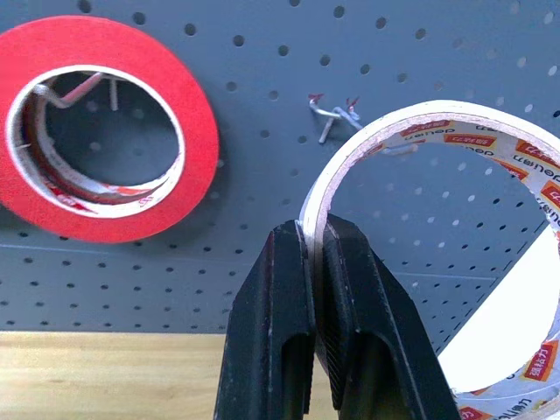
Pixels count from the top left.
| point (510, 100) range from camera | 23.1 centimetres |
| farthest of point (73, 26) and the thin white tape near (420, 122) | point (73, 26) |
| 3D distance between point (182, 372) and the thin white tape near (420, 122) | 28.2 centimetres |
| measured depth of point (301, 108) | 20.8 centimetres |
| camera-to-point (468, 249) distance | 30.3 centimetres |
